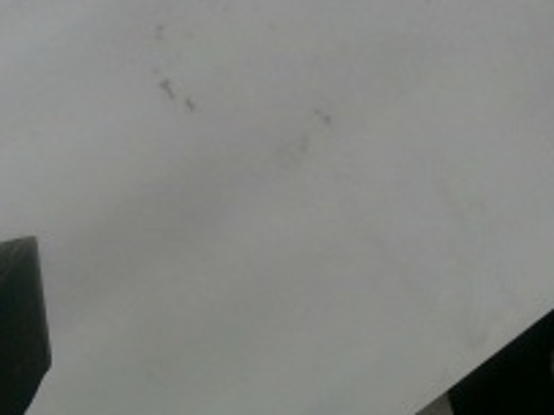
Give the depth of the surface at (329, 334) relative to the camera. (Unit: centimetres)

Approximately 23.3 centimetres

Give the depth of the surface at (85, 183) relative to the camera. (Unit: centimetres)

Approximately 20.8 centimetres

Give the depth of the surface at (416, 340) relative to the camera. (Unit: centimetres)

Approximately 24.3 centimetres

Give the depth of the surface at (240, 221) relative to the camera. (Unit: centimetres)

Approximately 22.3 centimetres

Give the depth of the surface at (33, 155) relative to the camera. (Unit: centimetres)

Approximately 20.4 centimetres

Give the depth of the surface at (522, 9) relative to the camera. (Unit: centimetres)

Approximately 25.1 centimetres

